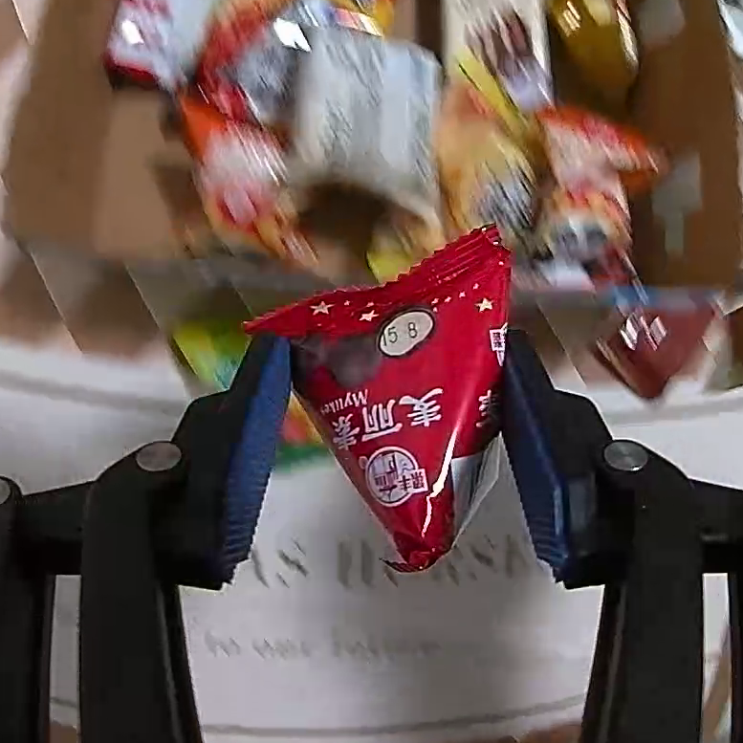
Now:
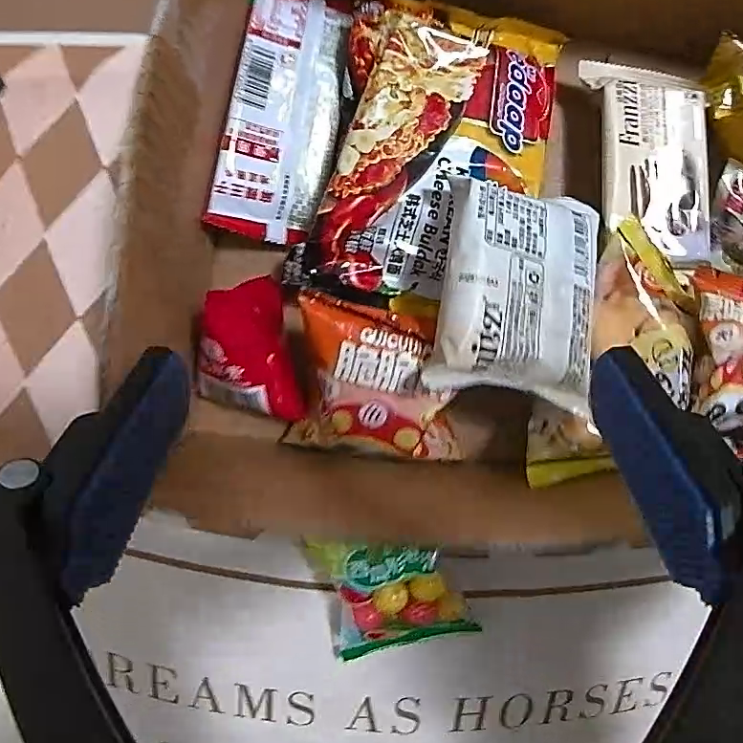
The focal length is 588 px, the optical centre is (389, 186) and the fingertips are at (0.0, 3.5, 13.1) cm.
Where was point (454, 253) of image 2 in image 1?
[305, 76]
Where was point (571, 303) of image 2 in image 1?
[409, 116]
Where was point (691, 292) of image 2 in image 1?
[535, 129]
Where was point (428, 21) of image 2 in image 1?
out of view
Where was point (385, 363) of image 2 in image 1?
[252, 168]
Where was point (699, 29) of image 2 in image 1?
out of view
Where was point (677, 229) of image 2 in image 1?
[517, 75]
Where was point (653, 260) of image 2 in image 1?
[497, 99]
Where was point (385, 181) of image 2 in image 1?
[256, 31]
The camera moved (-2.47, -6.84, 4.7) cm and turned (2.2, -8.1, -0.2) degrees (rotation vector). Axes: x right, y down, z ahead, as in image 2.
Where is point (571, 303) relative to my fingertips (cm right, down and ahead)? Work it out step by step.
In image 1: (409, 116)
Lens distortion: small
Corrected for the turn = (409, 116) rotated by (-2.2, 8.1, 0.2) degrees = (493, 138)
Disparity in y = 138 - 303 = -165 px
Pixels from centre = 138 - 186 = -48 px
Depth = (focal length * move down - pixels from centre * move ahead) / disparity = (588 * (-6.84) - (-48) * 4.7) / (-165) = (-4021.92 - (-225.6)) / (-165) = -3796.32 / (-165) = 23.0 cm
Right of the camera ~ 7.5 cm
Down from the camera ~ 4.8 cm
Offset = (right, down, depth) - fingertips = (7.5, 4.8, 23.0) - (0.0, 3.5, 13.1) = (7.5, 1.3, 9.9) cm
Between the fingers? no
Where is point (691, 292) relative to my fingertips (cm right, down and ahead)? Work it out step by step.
In image 1: (535, 129)
Lens distortion: too large to triangulate
Estimated depth ~ 24.9 cm
Right of the camera ~ 14.3 cm
Down from the camera ~ 5.0 cm
Offset = (right, down, depth) - fingertips = (14.3, 5.0, 24.9) - (0.0, 3.5, 13.1) = (14.3, 1.5, 11.8) cm
Between the fingers? no
